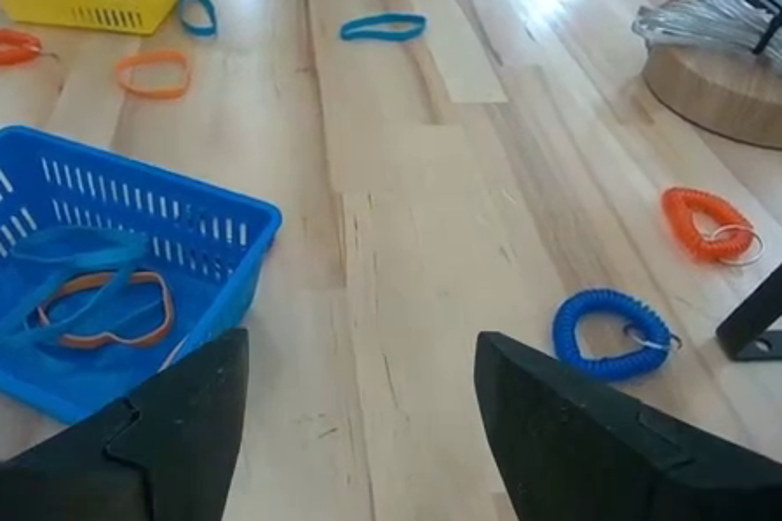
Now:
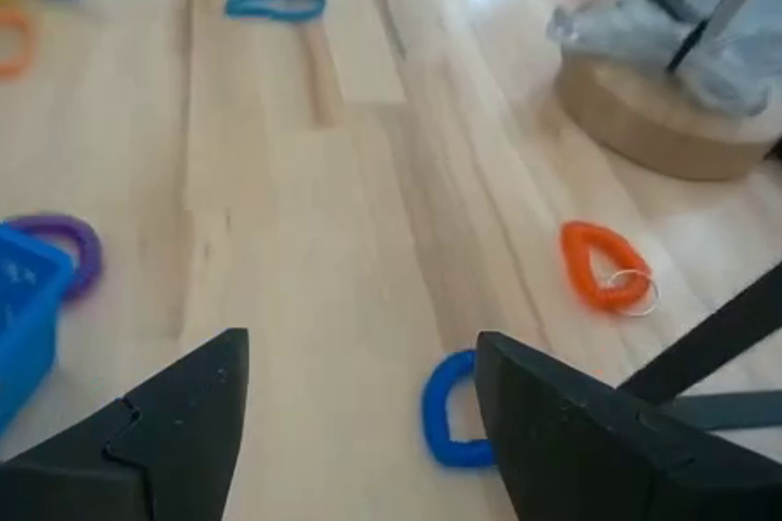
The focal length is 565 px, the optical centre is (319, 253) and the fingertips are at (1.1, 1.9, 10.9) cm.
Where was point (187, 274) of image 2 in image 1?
[343, 241]
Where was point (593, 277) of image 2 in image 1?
[696, 233]
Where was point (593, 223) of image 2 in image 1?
[692, 189]
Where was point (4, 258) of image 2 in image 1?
[224, 215]
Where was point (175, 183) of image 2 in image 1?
[322, 172]
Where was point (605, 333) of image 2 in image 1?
[712, 279]
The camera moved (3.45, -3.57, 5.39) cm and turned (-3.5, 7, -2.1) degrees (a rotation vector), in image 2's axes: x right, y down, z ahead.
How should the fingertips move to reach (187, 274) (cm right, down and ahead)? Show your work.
Same point in image 1: (343, 241)
Lens distortion: small
With the camera's turn undone = (343, 241) rotated by (3.5, -7, 2.1) degrees = (275, 206)
Shift in x = 275 − 187 = 88 px
Pixels from centre = 275 − 319 = -44 px
Depth = (focal length × move right − pixels from centre × move ahead) / shift = (565 × 3.45 − (-44) × 5.39) / 88 = (1949.25 − (-237.16)) / 88 = 2186.41 / 88 = 24.8 cm
Right of the camera = (x − centre x) × depth / focal length = (187 − 319) × 24.8 / 565 = -5.8 cm
Down from the camera = (y − centre y) × depth / focal length = (274 − 253) × 24.8 / 565 = 0.9 cm
Offset = (right, down, depth) − fingertips = (-5.8, 0.9, 24.8) − (1.1, 1.9, 10.9) = (-6.9, -1.0, 13.9) cm
Between the fingers? no
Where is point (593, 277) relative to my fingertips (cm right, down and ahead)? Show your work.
Same point in image 1: (696, 233)
Lens distortion: small
With the camera's turn undone = (696, 233) rotated by (3.5, -7, 2.1) degrees = (605, 213)
Shift in y = 213 − 277 = -64 px
Pixels from centre = 213 − 253 = -40 px
Depth = (focal length × move down − pixels from centre × move ahead) / shift = (565 × (-3.57) − (-40) × 5.39) / (-64) = (-2017.05 − (-215.6)) / (-64) = -1801.45 / (-64) = 28.1 cm
Right of the camera = (x − centre x) × depth / focal length = (593 − 319) × 28.1 / 565 = 13.6 cm
Down from the camera = (y − centre y) × depth / focal length = (277 − 253) × 28.1 / 565 = 1.2 cm
Offset = (right, down, depth) − fingertips = (13.6, 1.2, 28.1) − (1.1, 1.9, 10.9) = (12.5, -0.7, 17.2) cm
Between the fingers? no
